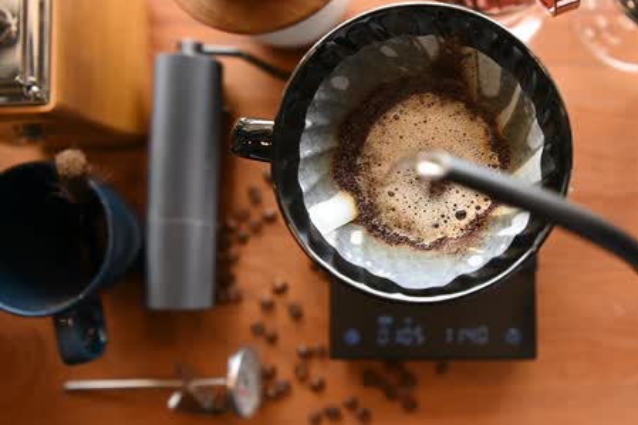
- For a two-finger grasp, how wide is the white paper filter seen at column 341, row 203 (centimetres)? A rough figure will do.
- 11 centimetres
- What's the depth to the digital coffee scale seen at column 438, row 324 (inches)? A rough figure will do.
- 23 inches
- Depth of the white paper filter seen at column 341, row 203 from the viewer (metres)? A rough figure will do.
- 0.52 metres
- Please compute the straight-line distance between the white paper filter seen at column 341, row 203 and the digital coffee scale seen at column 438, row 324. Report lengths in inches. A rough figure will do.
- 4 inches
